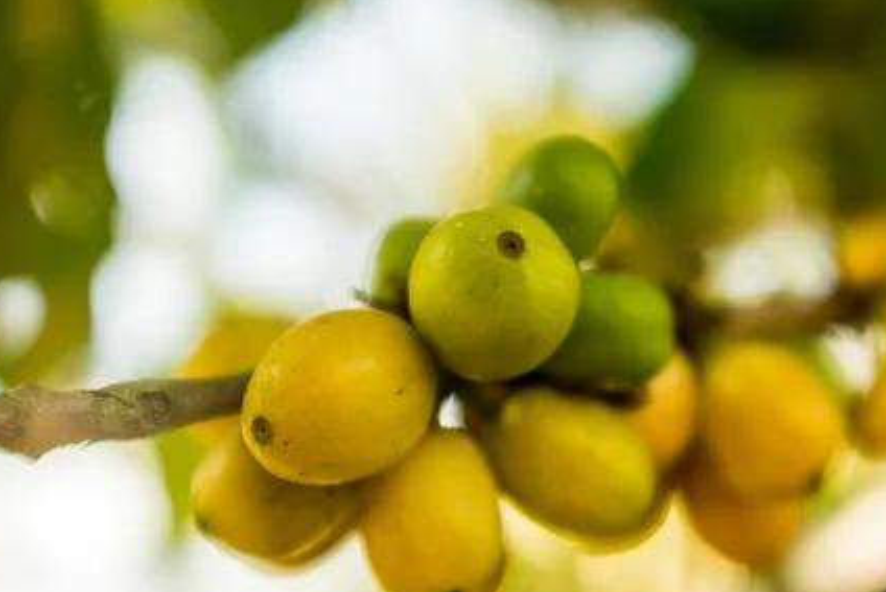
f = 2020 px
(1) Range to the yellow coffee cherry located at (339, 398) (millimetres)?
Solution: 149 millimetres
